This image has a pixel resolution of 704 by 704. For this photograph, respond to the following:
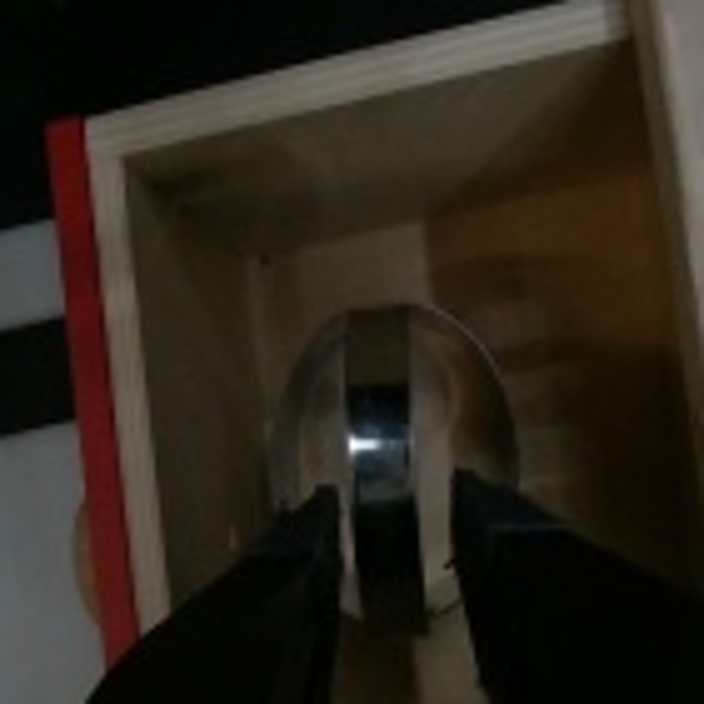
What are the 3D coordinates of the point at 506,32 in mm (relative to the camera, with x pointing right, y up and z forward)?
(24, 37, 125)

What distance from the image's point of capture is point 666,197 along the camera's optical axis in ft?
0.37

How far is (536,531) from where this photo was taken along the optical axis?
4.35 inches

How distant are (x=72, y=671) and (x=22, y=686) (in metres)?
0.01

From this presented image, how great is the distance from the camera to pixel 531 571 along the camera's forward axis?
0.331 ft

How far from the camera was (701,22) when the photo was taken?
0.11 meters

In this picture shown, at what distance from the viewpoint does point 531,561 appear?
0.337ft

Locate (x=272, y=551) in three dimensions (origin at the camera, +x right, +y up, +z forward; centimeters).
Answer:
(-1.2, -2.2, 11.2)

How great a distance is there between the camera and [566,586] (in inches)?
3.76

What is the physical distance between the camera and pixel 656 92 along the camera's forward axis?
4.39 inches

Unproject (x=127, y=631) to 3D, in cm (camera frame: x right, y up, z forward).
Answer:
(-3.6, -3.3, 12.2)

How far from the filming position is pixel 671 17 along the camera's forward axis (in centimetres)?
11.0

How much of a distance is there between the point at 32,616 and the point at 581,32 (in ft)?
0.55

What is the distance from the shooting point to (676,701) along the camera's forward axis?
0.07 meters
